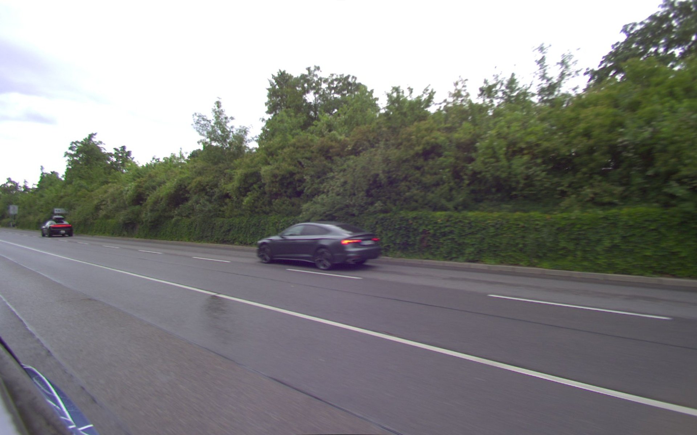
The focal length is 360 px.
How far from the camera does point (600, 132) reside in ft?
31.6

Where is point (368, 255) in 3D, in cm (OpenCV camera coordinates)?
(67, 99, 939)

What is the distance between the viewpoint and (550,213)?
33.7 ft

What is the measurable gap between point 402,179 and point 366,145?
13.2ft

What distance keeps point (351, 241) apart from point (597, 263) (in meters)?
6.06

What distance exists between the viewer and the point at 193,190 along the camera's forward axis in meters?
24.3

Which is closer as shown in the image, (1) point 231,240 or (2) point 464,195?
(2) point 464,195

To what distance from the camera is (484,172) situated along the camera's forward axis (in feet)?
37.5

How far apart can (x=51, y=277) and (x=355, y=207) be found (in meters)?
10.2

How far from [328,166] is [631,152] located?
10989 millimetres

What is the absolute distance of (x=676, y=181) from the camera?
9.35 m

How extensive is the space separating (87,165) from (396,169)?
5501 centimetres

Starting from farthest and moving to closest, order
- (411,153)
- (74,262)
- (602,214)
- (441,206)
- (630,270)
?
(74,262)
(411,153)
(441,206)
(602,214)
(630,270)

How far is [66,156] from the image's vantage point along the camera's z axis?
166ft

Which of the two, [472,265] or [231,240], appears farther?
[231,240]

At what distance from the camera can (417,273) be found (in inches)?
391

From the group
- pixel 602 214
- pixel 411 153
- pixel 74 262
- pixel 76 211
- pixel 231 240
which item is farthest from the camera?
pixel 76 211

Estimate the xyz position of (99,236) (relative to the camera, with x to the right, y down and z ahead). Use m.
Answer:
(-23.18, 1.88, 34.47)

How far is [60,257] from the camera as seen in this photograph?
16372 mm

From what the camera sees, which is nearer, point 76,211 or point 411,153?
point 411,153

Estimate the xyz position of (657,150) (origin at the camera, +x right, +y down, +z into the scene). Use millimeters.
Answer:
(7732, -1561, 8903)

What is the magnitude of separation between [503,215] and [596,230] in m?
2.30

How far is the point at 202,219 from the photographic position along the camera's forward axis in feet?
77.8
